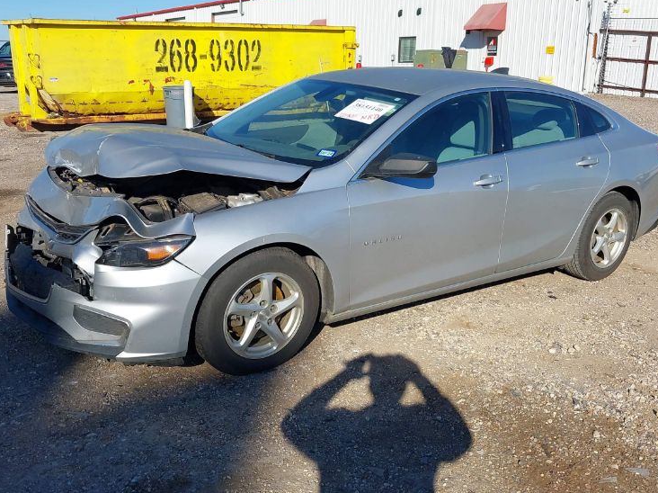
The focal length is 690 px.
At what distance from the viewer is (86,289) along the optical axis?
3417 mm

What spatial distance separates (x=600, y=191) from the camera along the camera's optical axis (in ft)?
16.6

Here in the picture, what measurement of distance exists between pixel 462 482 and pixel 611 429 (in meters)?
0.94

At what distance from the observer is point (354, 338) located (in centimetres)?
432

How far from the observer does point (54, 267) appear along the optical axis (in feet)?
12.1

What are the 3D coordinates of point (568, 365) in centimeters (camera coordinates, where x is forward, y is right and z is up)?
(410, 142, -70)

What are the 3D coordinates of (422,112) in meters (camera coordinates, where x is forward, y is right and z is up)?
(4.20, 0.57, 0.82)

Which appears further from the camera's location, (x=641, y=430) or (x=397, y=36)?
(x=397, y=36)

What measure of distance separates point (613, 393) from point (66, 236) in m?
3.06

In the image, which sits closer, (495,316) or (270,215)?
(270,215)

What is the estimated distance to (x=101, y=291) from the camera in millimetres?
3345

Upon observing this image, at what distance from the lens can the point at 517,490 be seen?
9.73 feet

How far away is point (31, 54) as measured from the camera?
1124 centimetres

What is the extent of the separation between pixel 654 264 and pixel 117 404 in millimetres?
4663

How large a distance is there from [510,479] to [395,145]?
77.0 inches

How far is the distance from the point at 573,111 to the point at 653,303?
1540 millimetres

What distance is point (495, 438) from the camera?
3333 mm

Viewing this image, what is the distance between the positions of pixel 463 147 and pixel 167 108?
28.2 ft

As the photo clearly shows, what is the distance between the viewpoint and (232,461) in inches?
122

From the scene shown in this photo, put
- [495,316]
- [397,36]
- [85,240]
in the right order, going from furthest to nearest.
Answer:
[397,36] → [495,316] → [85,240]

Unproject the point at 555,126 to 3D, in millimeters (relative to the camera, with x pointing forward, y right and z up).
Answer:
(4927, 1621, 861)

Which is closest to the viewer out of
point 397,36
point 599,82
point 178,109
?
point 178,109

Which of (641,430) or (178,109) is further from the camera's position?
(178,109)
